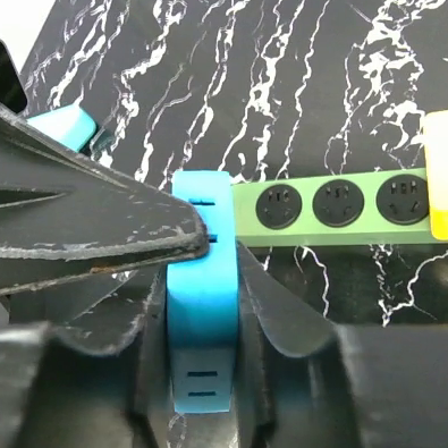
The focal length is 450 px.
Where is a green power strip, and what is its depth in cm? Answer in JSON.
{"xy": [372, 228], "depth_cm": 30.3}
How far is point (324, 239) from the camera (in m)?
0.330
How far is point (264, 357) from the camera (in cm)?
7.4
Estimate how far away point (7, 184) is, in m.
0.110
